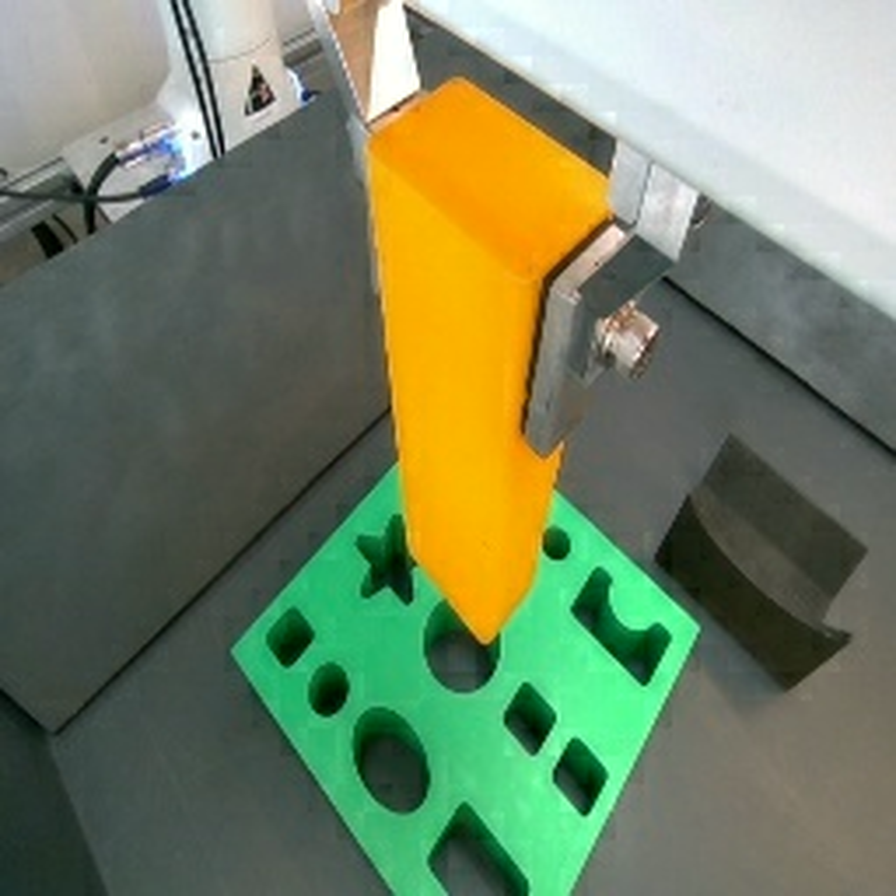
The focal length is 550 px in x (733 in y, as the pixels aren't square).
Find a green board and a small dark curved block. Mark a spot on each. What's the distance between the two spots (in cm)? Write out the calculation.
Green board: pixel (603, 729), depth: about 34.9 cm
Small dark curved block: pixel (761, 554), depth: about 45.9 cm
Offset in the image plane: about 18.0 cm
Depth offset = 45.9 - 34.9 = 11.0 cm
Total distance = sqrt(offset in the image plane^2 + depth offset^2) = sqrt(18.0^2 + 11.0^2) = 21.1 cm
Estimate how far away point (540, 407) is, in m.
0.13
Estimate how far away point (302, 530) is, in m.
0.47
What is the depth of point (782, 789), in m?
0.38
